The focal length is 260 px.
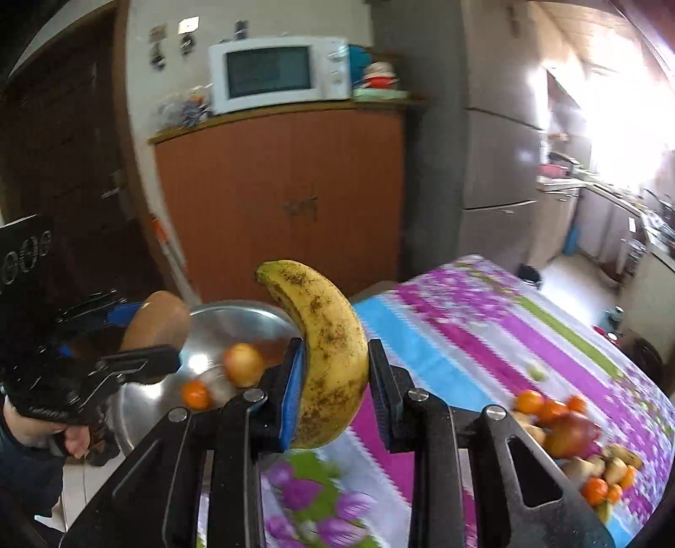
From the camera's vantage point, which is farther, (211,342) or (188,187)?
(188,187)

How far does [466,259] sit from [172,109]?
0.91 meters

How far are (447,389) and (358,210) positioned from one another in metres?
0.69

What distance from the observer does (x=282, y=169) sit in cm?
69.8

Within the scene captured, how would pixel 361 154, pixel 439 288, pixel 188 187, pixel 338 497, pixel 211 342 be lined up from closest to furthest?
pixel 338 497 → pixel 211 342 → pixel 439 288 → pixel 188 187 → pixel 361 154

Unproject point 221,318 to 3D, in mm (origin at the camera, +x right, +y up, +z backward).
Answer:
(-175, -59, -363)

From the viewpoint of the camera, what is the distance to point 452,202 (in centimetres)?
80.2

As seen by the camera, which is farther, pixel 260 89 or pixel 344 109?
pixel 344 109

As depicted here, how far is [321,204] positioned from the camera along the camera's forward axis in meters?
0.81

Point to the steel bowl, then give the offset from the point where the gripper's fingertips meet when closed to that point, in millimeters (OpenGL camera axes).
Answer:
(236,325), offset (-151, -32, -237)

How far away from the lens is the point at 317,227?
84.5 centimetres

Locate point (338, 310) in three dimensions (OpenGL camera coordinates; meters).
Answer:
(0.001, -0.013, -0.113)

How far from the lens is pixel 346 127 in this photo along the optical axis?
711 millimetres

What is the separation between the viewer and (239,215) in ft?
2.32

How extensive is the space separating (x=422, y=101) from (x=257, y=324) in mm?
878

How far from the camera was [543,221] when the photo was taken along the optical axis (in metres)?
1.25

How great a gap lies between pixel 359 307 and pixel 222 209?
48.9 centimetres

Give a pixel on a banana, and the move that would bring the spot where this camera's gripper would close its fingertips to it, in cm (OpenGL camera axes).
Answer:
(325,346), offset (-0.6, 1.0, 2.6)

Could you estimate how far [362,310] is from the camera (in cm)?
46.8
